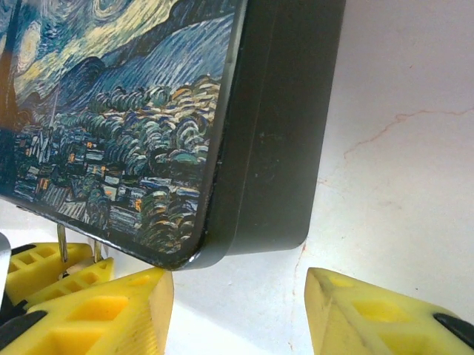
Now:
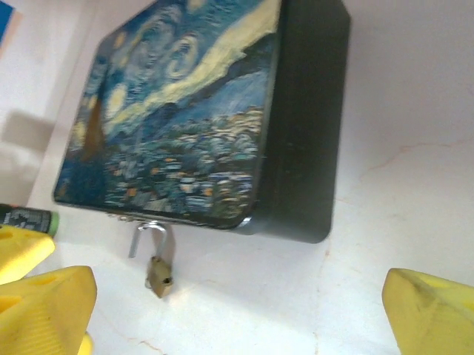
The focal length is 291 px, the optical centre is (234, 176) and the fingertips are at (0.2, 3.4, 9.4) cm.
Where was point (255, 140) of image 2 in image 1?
[206, 132]
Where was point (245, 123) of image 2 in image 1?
[193, 102]
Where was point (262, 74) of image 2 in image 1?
[223, 22]
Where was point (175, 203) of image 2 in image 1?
[96, 212]
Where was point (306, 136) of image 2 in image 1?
[283, 116]
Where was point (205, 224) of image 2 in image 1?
[134, 254]
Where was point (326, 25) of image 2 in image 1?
out of view
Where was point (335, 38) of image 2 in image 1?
out of view
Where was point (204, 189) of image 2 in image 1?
[134, 200]
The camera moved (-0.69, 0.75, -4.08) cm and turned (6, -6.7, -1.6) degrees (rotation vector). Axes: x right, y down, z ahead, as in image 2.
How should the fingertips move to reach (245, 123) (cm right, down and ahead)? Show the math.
Same point in image 1: (193, 102)
Lens distortion: small
Corrected for the turn = (193, 102) rotated by (-6, 6.7, 1.6) degrees = (229, 134)
Shift in x = 229 - 245 = -16 px
Pixels from centre = 229 - 234 = -5 px
Depth = (focal length * move right - pixels from centre * move ahead) / shift = (291 * (-0.69) - (-5) * (-4.08)) / (-16) = (-200.79 - 20.4) / (-16) = -221.19 / (-16) = 13.8 cm
Right of the camera = (x - centre x) * depth / focal length = (245 - 234) * 13.8 / 291 = 0.5 cm
Down from the camera = (y - centre y) * depth / focal length = (123 - 176) * 13.8 / 291 = -2.5 cm
From the fingertips = (right, down, depth) - fingertips = (0.5, -2.5, 13.8) - (0.2, 3.4, 9.4) = (0.3, -5.9, 4.4) cm
Would closing now pinch that exact spot? no
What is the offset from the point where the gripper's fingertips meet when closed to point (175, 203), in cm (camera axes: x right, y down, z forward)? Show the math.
Same point in image 1: (96, 212)
Lens distortion: small
Corrected for the turn = (96, 212) rotated by (-6, 6.7, 1.6) degrees = (132, 238)
Shift in x = 132 - 175 = -43 px
Pixels from centre = 132 - 234 = -102 px
Depth = (focal length * move right - pixels from centre * move ahead) / shift = (291 * (-0.69) - (-102) * (-4.08)) / (-43) = (-200.79 - 416.16) / (-43) = -616.95 / (-43) = 14.3 cm
Right of the camera = (x - centre x) * depth / focal length = (175 - 234) * 14.3 / 291 = -2.9 cm
Down from the camera = (y - centre y) * depth / focal length = (203 - 176) * 14.3 / 291 = 1.3 cm
From the fingertips = (right, down, depth) - fingertips = (-2.9, 1.3, 14.3) - (0.2, 3.4, 9.4) = (-3.1, -2.1, 4.9) cm
Would closing now pinch that exact spot? no
